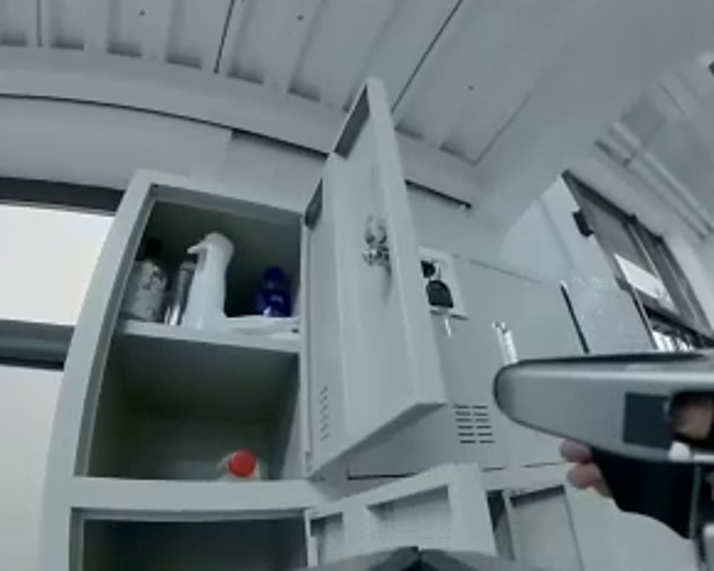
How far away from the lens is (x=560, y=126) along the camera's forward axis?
1361mm

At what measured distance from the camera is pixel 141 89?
125.2 cm

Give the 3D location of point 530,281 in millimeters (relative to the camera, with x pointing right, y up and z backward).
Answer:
(396, 19, -802)

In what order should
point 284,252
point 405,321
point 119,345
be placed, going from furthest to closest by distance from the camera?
point 284,252 > point 119,345 > point 405,321

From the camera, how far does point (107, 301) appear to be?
16.68 inches

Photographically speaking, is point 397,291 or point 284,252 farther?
point 284,252

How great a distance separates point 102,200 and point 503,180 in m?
1.687

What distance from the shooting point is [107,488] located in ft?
1.007

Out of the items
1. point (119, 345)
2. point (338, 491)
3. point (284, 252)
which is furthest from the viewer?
point (284, 252)

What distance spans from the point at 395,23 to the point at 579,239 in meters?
1.753

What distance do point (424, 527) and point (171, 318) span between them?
0.493 m

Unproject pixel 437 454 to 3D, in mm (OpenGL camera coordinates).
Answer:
(106, -228, -459)

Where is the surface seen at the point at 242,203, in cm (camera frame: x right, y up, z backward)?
(-18.5, 13.6, -61.0)

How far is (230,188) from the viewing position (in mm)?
609

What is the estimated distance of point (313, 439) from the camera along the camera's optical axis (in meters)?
0.389

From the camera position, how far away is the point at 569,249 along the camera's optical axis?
2.081 metres

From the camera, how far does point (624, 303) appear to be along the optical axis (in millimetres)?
1054

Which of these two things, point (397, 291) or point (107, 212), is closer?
point (397, 291)

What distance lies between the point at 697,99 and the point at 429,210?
458.3cm

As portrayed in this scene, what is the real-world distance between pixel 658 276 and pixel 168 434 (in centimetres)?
536.1

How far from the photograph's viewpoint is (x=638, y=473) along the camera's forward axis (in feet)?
0.404

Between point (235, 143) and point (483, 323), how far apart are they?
3.987 feet

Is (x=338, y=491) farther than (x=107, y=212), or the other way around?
(x=107, y=212)
